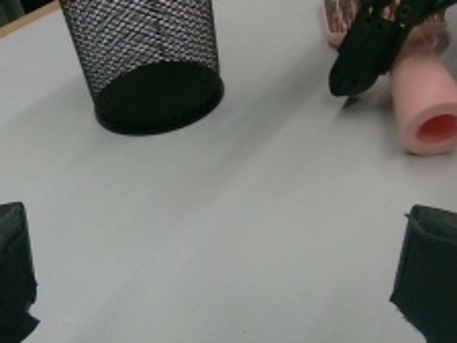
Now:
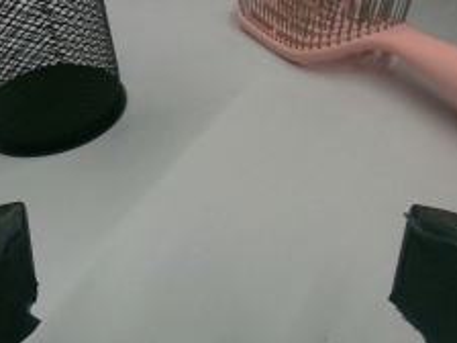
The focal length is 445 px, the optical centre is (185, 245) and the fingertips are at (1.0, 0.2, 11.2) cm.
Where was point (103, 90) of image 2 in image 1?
[203, 82]
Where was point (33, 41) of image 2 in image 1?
[149, 39]
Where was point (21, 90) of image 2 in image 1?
[134, 81]
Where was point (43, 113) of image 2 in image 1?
[152, 100]
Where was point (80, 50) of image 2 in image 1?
[187, 47]
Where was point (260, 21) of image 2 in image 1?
[336, 23]
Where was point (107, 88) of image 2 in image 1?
[206, 81]
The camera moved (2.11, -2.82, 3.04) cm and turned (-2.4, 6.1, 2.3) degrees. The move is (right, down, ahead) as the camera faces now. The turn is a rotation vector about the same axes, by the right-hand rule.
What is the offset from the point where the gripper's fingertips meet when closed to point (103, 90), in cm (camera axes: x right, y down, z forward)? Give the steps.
Match in image 1: (203, 82)
Lens distortion: small
With the camera's turn undone = (203, 82) rotated by (2.4, -6.1, -2.3) degrees = (148, 60)
Parallax in x = 148 - 103 = 45 px
Pixels from centre = 148 - 185 = -37 px
Depth = (focal length * move right - pixels from centre * move ahead) / parallax = (445 * 2.11 - (-37) * 3.04) / 45 = (938.95 - (-112.48)) / 45 = 1051.43 / 45 = 23.4 cm
Right of the camera = (x - centre x) * depth / focal length = (103 - 185) * 23.4 / 445 = -4.3 cm
Down from the camera = (y - centre y) * depth / focal length = (90 - 245) * 23.4 / 445 = -8.2 cm
From the fingertips = (right, down, depth) - fingertips = (-4.3, -8.2, 23.4) - (1.0, 0.2, 11.2) = (-5.3, -8.4, 12.2) cm
Between the fingers? no
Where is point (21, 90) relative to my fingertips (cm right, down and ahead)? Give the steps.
Match in image 1: (134, 81)
Lens distortion: small
With the camera's turn undone = (134, 81) rotated by (2.4, -6.1, -2.3) degrees = (77, 59)
Parallax in x = 77 - 21 = 56 px
Pixels from centre = 77 - 185 = -108 px
Depth = (focal length * move right - pixels from centre * move ahead) / parallax = (445 * 2.11 - (-108) * 3.04) / 56 = (938.95 - (-328.32)) / 56 = 1267.27 / 56 = 22.6 cm
Right of the camera = (x - centre x) * depth / focal length = (21 - 185) * 22.6 / 445 = -8.3 cm
Down from the camera = (y - centre y) * depth / focal length = (90 - 245) * 22.6 / 445 = -7.9 cm
From the fingertips = (right, down, depth) - fingertips = (-8.3, -7.9, 22.6) - (1.0, 0.2, 11.2) = (-9.3, -8.1, 11.4) cm
Between the fingers? no
